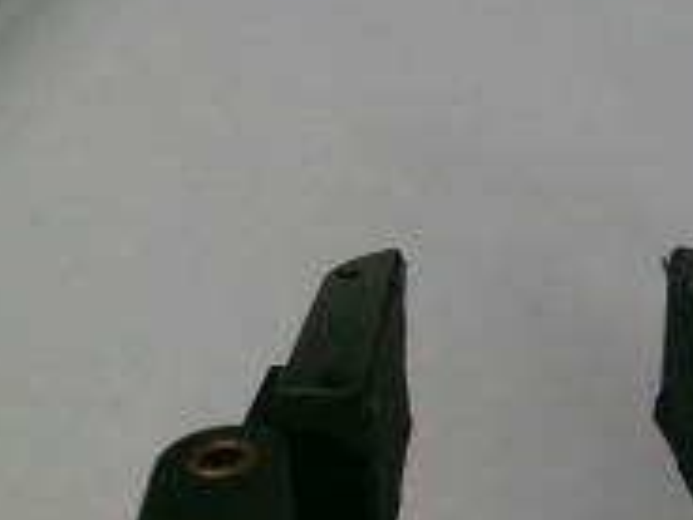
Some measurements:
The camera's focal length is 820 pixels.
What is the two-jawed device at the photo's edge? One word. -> Gripper
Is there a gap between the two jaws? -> Yes, the two jaws are apart.
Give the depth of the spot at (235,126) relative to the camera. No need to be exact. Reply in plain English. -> I'd estimate 276 mm.
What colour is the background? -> Plain light grey
